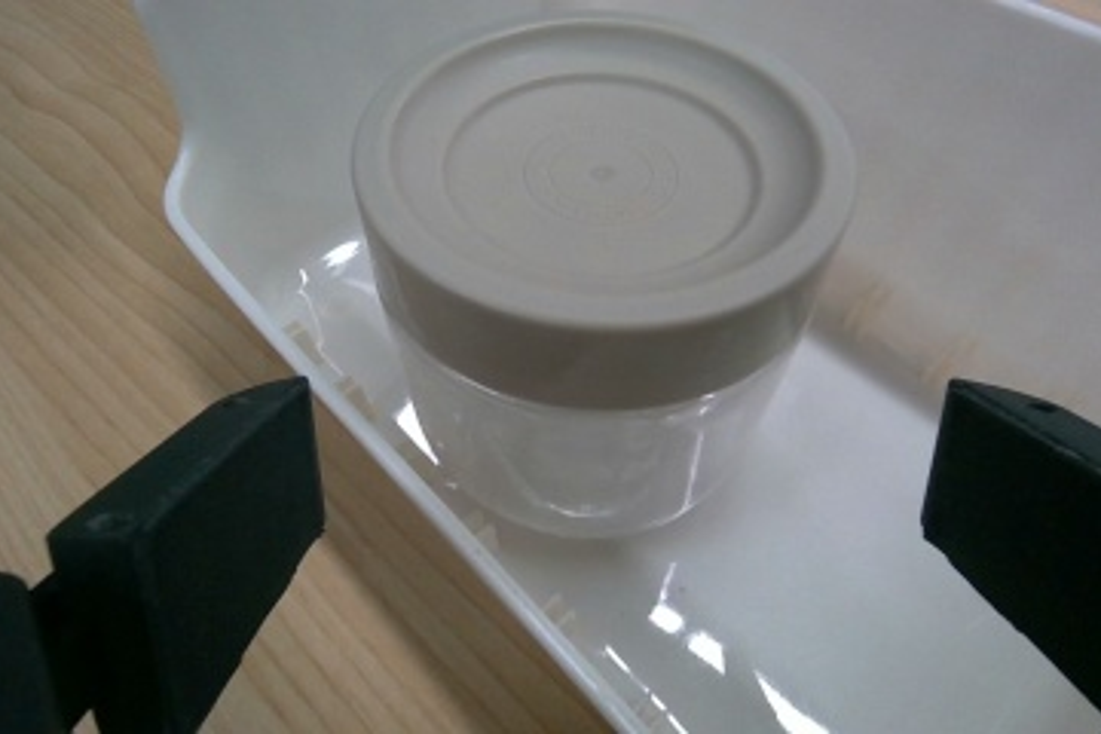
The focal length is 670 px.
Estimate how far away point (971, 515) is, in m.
0.084
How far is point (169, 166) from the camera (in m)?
0.242
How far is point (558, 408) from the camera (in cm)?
9.7
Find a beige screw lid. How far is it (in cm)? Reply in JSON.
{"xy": [600, 166], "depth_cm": 11.0}
